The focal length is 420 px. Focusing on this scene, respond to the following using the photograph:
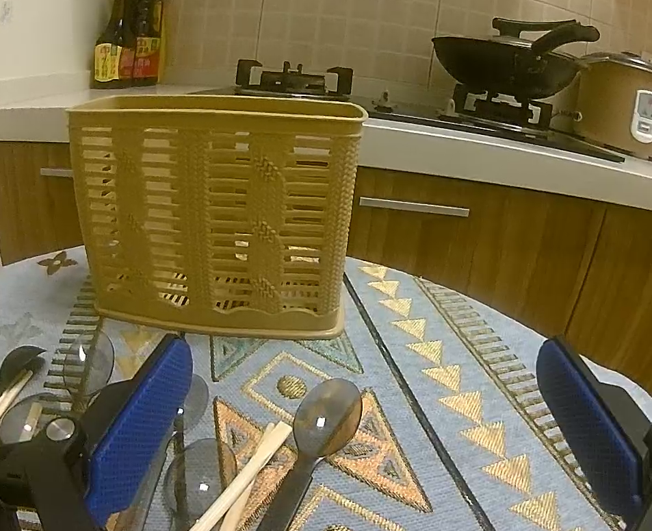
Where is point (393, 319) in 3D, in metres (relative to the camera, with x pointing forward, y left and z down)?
(0.305, -0.049, 0.040)

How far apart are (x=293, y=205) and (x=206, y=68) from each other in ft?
3.042

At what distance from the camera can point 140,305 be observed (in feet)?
0.883

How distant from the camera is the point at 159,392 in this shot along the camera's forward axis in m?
0.093

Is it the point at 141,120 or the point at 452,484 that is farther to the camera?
the point at 141,120

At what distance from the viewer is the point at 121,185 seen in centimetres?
22.9

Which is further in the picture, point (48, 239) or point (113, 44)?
point (113, 44)

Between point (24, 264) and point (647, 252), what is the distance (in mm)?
838

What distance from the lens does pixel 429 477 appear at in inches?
7.26

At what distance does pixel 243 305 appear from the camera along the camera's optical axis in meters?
0.267

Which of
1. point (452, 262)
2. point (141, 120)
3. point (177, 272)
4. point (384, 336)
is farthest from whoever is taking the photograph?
point (452, 262)

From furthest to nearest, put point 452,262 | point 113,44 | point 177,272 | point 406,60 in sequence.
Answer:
point 406,60 > point 113,44 > point 452,262 > point 177,272

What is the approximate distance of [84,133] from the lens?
0.702 feet

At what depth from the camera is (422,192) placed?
1.681 feet

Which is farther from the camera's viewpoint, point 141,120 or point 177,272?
point 177,272

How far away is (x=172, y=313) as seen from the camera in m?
0.269

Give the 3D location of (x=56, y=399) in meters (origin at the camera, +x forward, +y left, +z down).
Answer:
(0.201, 0.158, 0.081)

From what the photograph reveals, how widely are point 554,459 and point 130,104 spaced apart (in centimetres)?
35.3

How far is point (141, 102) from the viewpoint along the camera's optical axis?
0.865 ft

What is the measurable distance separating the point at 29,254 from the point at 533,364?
0.732 m

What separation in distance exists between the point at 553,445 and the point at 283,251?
0.640 feet

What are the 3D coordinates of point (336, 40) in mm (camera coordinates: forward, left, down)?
(940, -18, -554)

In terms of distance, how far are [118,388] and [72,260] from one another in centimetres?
31.6
